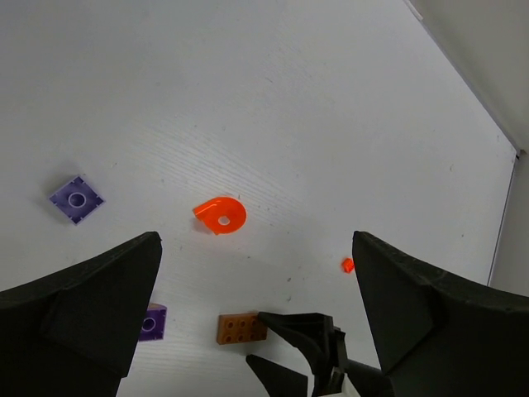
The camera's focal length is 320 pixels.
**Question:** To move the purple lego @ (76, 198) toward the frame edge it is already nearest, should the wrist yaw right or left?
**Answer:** right

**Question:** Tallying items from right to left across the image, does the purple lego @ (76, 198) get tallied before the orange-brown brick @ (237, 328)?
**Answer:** no

